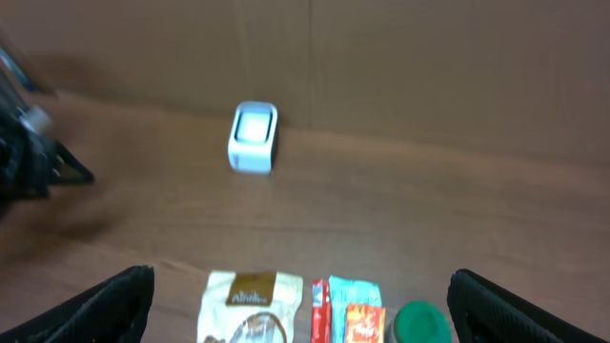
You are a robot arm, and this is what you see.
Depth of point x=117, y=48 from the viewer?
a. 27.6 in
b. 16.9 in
a. 27.6 in
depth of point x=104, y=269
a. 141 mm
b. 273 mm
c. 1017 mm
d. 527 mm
d. 527 mm
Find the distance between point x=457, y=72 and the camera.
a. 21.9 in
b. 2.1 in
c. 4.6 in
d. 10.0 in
a. 21.9 in
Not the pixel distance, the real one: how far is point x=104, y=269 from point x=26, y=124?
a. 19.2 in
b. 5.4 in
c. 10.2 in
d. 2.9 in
c. 10.2 in
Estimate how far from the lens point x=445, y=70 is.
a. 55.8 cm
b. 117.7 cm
a. 55.8 cm
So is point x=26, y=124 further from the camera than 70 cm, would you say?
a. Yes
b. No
b. No
